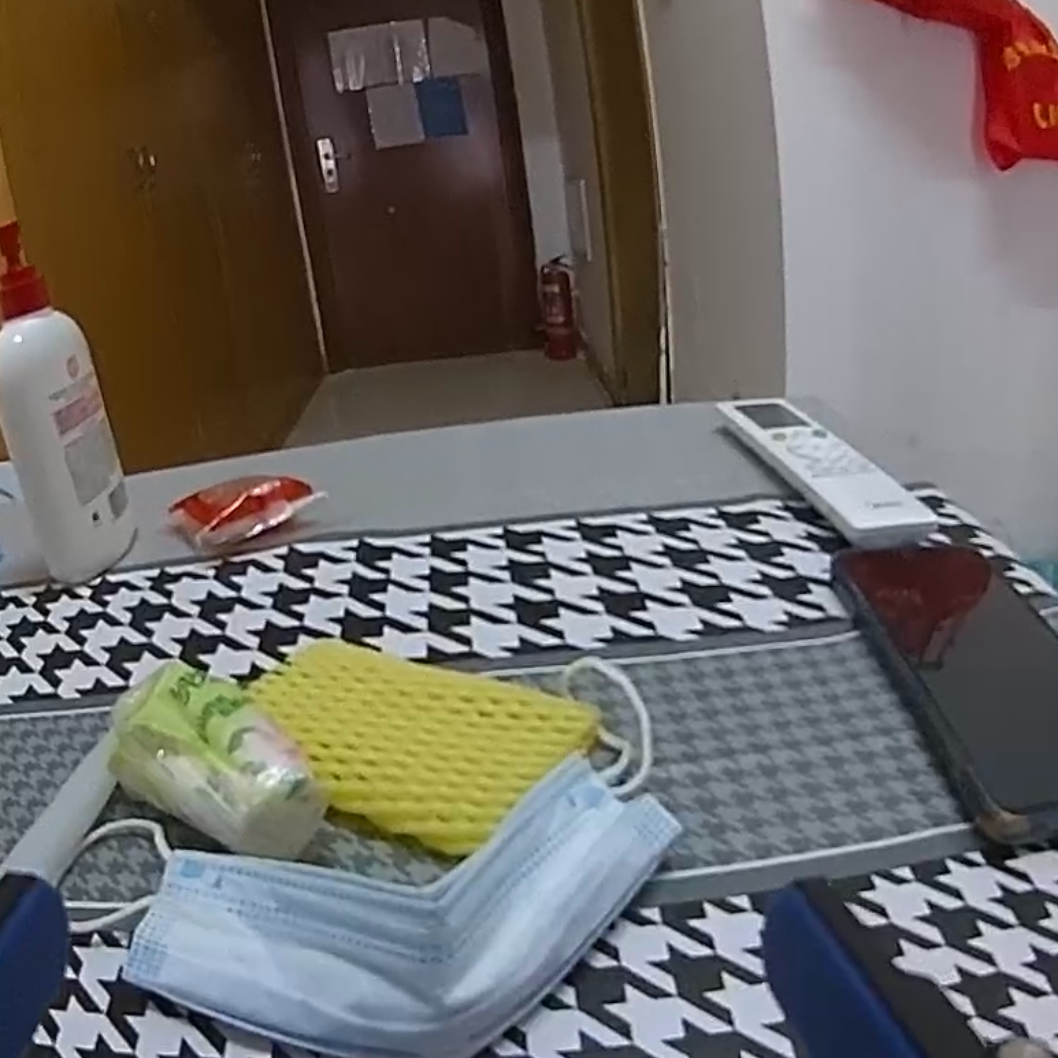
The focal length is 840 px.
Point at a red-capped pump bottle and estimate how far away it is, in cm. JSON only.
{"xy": [43, 385], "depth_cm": 38.3}
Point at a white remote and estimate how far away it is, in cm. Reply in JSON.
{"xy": [834, 476], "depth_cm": 37.2}
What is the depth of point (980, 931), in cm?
17.3
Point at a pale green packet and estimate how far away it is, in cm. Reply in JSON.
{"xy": [195, 749], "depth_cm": 23.8}
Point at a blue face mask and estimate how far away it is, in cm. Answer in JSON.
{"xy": [408, 977], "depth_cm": 16.6}
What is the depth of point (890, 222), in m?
1.06
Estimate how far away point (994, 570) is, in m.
0.29
